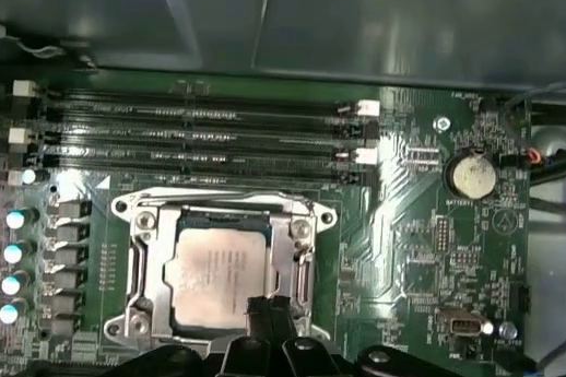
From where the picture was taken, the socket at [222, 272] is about 19.4 cm away.
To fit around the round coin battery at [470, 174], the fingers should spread 2.4 cm.
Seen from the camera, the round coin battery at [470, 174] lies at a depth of 20.1 cm.
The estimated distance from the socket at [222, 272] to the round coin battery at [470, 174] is 12.3 cm.
